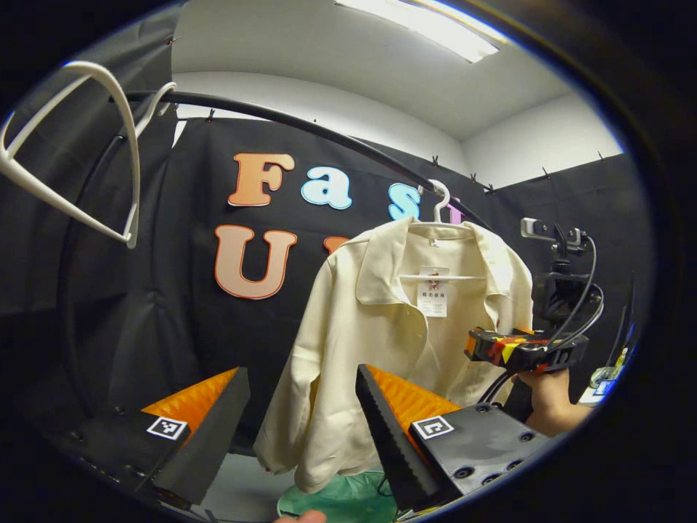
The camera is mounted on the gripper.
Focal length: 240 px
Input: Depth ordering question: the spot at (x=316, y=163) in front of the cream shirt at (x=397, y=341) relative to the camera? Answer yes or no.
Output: no
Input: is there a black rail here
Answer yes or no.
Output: yes
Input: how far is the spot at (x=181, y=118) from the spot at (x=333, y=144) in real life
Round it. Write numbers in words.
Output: eighty-seven centimetres
